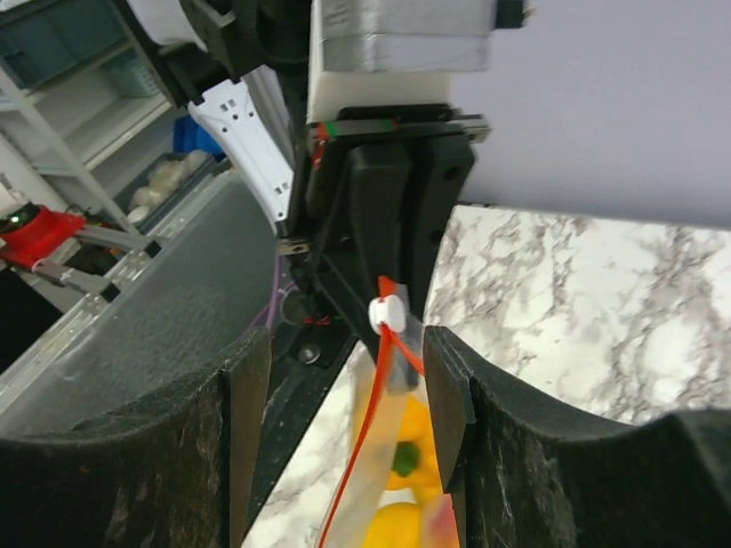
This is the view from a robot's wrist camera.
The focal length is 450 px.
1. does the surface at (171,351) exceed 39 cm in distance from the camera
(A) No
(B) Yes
B
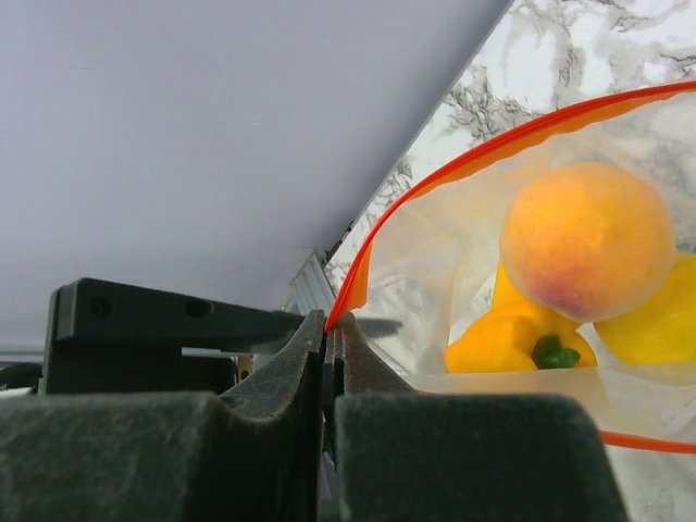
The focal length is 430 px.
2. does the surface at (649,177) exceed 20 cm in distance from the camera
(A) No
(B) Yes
B
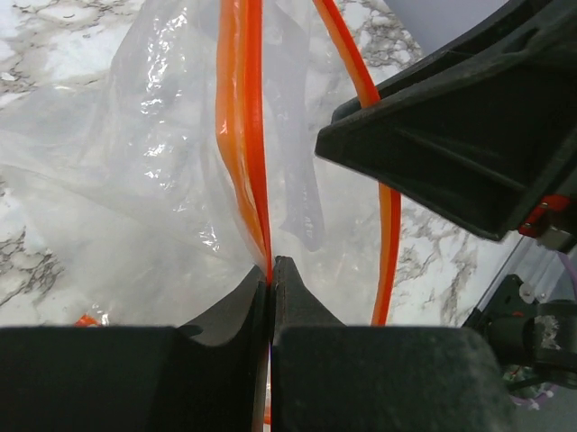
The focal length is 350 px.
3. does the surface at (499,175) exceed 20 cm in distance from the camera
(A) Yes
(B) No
B
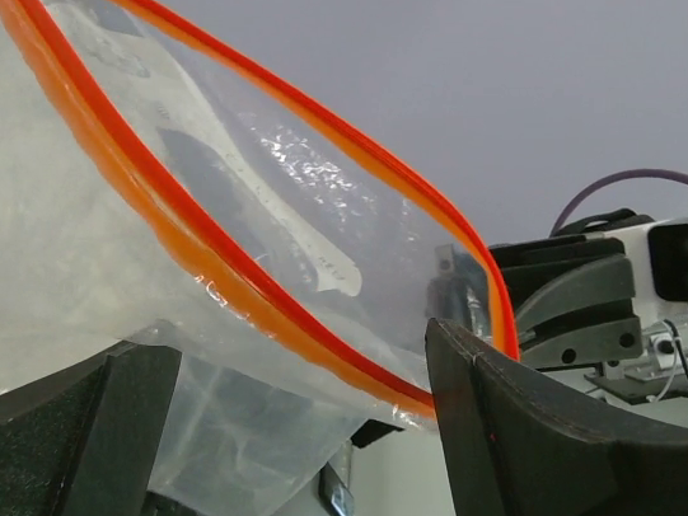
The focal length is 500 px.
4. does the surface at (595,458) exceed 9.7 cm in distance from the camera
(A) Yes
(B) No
B
